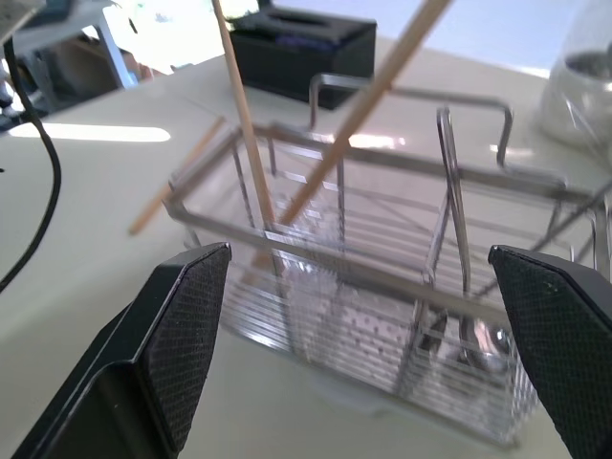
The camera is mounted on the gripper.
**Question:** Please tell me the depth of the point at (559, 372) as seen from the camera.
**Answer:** Its depth is about 7.2cm.

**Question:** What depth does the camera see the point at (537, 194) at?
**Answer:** It's about 19.7cm away.

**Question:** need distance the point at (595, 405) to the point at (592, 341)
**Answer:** ~1.1cm

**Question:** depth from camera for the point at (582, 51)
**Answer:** Roughly 40.3cm.

